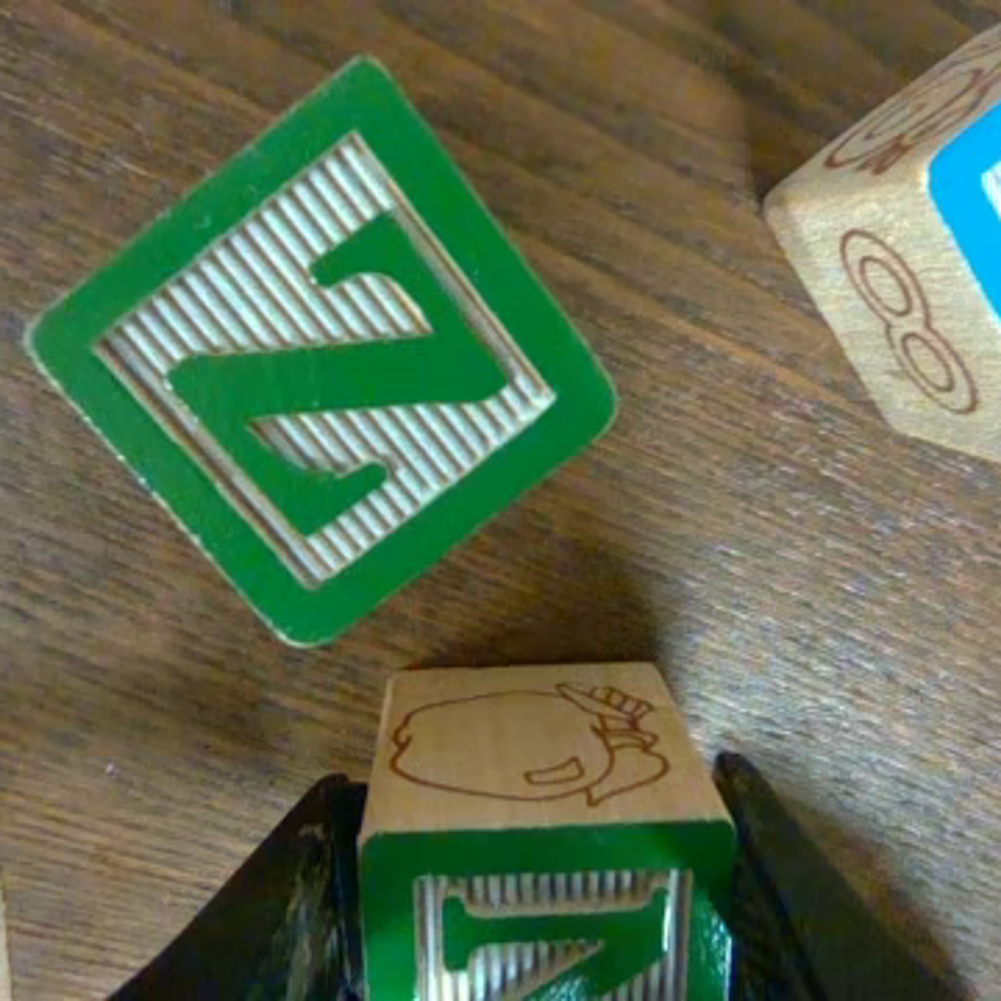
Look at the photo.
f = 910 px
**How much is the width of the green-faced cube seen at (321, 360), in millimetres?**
Roughly 30 mm.

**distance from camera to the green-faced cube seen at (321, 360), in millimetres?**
Roughly 62 mm.

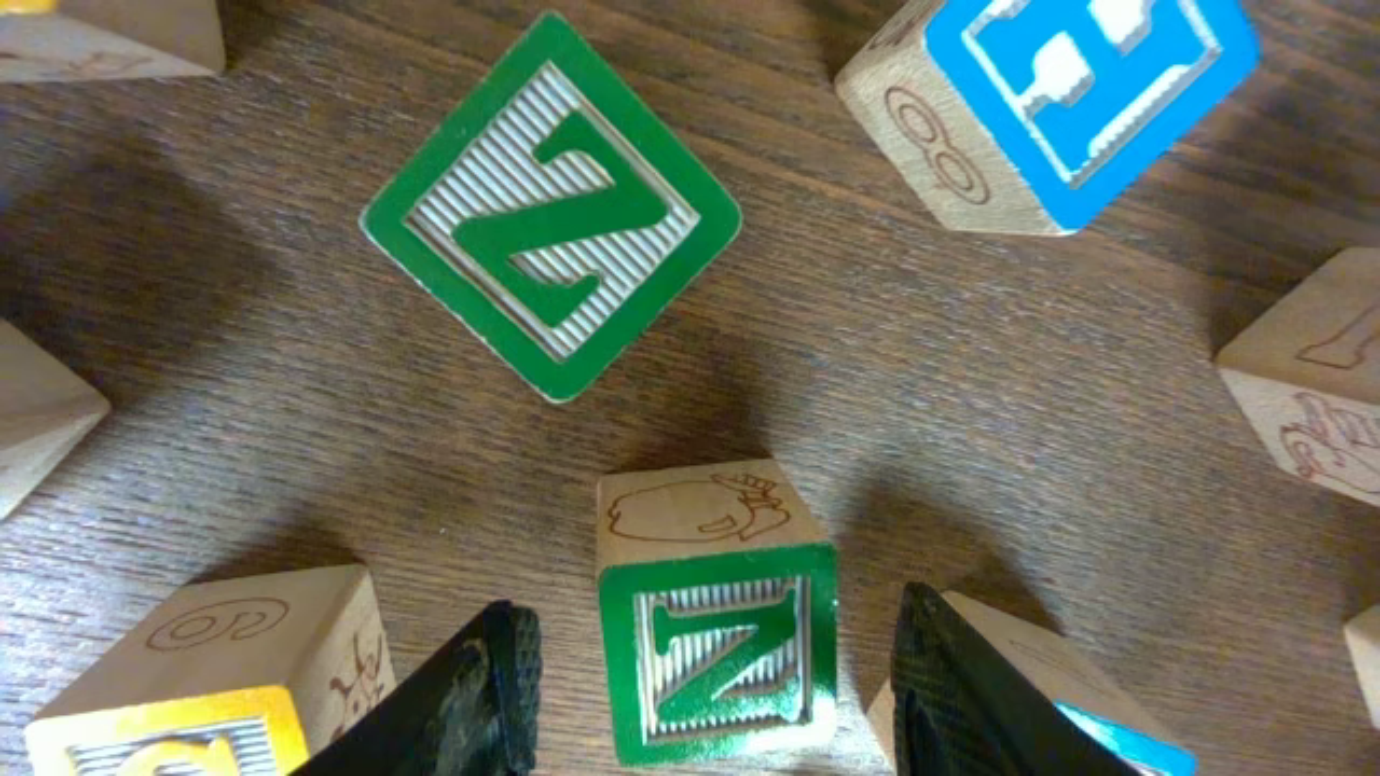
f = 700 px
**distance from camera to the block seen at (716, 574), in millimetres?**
Roughly 85 mm.

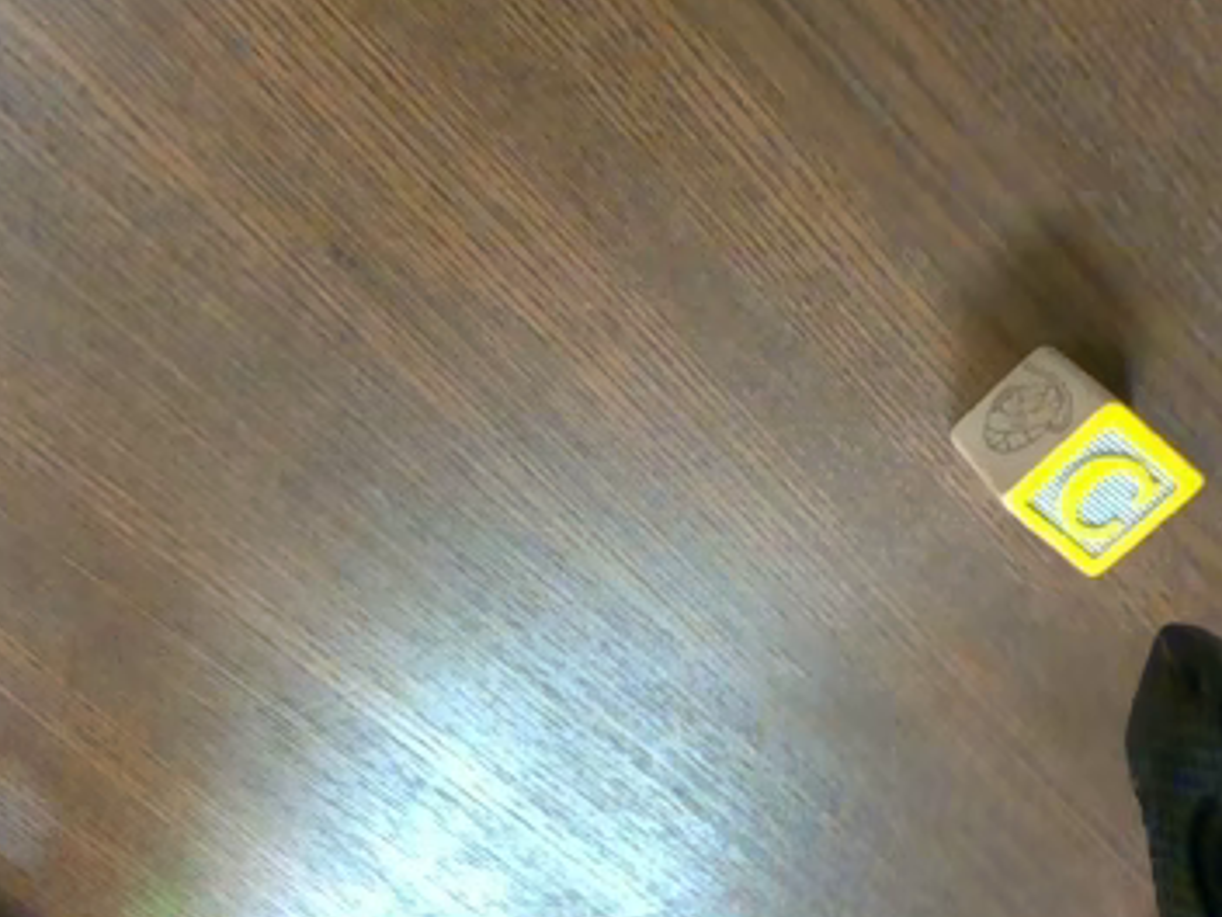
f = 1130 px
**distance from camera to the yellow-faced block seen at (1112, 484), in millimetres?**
Roughly 223 mm.

